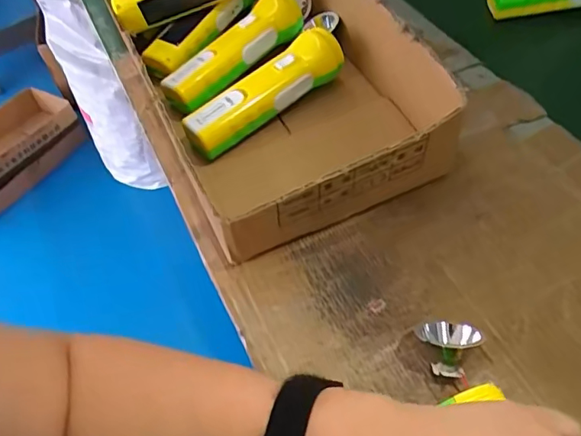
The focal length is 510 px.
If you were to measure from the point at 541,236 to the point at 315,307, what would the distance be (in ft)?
0.62

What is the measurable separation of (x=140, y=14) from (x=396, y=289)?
37.3cm

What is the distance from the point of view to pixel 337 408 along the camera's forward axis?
0.27 metres

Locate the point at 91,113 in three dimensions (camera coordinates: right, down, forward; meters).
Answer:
(-0.488, -0.256, 1.238)

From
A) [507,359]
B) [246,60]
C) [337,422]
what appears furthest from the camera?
[246,60]

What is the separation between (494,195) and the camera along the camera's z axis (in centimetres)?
43.8

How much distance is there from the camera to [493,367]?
0.35 metres

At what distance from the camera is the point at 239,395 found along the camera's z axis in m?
0.29

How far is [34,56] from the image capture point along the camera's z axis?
5.577 ft

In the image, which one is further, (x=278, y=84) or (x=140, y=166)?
(x=140, y=166)

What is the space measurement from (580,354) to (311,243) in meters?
0.20

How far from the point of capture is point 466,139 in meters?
0.47

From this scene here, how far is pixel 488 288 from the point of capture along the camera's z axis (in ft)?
1.27

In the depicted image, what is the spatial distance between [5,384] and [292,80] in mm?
332

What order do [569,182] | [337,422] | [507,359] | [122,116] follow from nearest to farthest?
[337,422], [507,359], [569,182], [122,116]

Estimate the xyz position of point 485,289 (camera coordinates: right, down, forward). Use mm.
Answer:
(143, 52, 386)

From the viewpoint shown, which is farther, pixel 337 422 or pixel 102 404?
pixel 102 404

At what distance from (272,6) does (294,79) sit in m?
0.11

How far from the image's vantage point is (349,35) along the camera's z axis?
534 mm

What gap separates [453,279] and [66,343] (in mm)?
275

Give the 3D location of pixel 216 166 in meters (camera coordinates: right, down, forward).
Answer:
(-0.068, -0.047, 0.465)

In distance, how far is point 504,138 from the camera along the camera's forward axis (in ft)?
1.53

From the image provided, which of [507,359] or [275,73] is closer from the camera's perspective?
[507,359]
